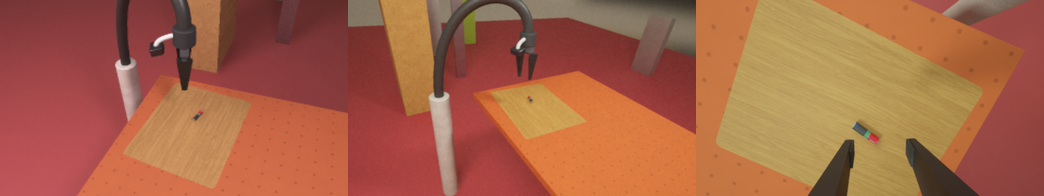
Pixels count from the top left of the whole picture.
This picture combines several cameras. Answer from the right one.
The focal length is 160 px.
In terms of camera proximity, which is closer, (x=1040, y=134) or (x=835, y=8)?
(x=835, y=8)

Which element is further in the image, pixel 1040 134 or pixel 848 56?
pixel 1040 134

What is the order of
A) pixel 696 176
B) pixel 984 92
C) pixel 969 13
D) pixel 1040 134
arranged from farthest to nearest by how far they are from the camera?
pixel 1040 134 > pixel 969 13 > pixel 696 176 > pixel 984 92

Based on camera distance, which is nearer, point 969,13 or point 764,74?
point 764,74

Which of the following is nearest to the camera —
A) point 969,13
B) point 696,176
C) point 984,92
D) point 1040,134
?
point 984,92

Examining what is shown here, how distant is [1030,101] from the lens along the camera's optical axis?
3.011ft

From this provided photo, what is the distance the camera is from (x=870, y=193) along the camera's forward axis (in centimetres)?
30.7

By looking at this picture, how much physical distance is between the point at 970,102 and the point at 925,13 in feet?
0.541

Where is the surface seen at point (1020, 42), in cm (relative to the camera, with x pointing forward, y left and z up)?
(85.6, -82.5, 30.2)

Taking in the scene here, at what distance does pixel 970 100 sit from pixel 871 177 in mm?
227

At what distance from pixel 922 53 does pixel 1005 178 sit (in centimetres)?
125.9

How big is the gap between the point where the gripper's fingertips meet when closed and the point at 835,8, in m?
0.218

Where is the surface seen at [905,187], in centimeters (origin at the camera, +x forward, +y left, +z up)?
(30.3, -6.8, -17.3)

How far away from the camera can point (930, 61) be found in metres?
0.255

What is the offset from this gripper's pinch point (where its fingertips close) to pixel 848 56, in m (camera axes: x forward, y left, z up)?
(0.113, 0.044, 0.113)

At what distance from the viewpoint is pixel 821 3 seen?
9.54 inches

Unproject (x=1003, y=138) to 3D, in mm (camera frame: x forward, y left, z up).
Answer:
(968, -825, -250)

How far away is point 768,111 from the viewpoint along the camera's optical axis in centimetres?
27.9

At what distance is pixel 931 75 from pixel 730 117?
362 millimetres

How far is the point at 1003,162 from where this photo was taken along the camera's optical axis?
1.001 m

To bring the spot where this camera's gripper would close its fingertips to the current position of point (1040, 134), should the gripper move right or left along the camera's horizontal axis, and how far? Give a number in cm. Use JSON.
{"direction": "right", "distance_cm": 102.9}

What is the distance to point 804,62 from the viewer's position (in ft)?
0.854

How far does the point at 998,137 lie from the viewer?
96.8cm

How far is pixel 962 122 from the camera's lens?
274 millimetres

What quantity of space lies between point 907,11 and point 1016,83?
1022 mm

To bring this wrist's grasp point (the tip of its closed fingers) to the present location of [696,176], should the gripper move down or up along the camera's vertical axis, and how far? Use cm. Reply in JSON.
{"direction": "down", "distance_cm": 11.0}

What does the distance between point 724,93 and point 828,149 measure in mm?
207
